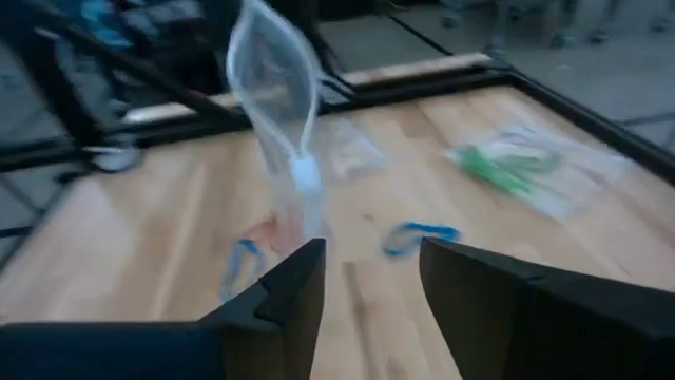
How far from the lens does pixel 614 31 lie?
2986mm

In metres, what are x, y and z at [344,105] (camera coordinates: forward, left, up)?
(0.588, -0.010, 0.151)

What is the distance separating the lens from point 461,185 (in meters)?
0.399

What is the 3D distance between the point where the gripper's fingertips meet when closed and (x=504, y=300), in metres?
0.049

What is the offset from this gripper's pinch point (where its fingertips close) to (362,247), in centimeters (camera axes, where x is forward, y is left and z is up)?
(23.0, -1.3, -3.6)

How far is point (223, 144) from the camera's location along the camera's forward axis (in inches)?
21.46

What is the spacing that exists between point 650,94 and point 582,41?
1.115 meters

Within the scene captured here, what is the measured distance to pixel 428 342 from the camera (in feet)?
0.842

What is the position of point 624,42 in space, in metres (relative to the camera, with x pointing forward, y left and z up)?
(2.762, -2.343, 1.224)

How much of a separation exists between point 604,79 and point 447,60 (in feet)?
7.355

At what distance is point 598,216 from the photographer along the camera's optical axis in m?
0.336

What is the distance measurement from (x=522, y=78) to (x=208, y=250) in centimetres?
56.6

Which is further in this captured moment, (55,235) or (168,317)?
(55,235)

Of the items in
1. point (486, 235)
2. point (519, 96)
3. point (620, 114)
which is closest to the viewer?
point (486, 235)

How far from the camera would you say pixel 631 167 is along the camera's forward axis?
1.278ft

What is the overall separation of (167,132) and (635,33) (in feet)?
12.727

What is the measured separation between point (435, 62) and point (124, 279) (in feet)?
2.248

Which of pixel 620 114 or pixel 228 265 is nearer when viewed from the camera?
pixel 228 265

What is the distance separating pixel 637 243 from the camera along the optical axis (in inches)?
12.04

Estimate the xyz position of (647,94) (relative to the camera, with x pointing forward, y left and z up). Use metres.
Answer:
(2.049, -1.872, 0.595)

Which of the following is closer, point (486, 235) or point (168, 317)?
point (168, 317)

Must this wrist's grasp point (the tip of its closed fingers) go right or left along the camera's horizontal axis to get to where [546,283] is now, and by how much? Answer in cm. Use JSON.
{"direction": "right", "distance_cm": 2.6}

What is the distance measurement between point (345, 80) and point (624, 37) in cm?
342.6

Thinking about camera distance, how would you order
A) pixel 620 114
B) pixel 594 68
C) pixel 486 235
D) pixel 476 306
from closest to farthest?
1. pixel 476 306
2. pixel 486 235
3. pixel 620 114
4. pixel 594 68

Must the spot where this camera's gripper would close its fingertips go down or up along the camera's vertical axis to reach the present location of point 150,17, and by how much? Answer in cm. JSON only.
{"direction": "up", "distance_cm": 14.4}

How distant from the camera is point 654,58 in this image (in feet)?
8.078

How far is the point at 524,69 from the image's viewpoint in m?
2.582
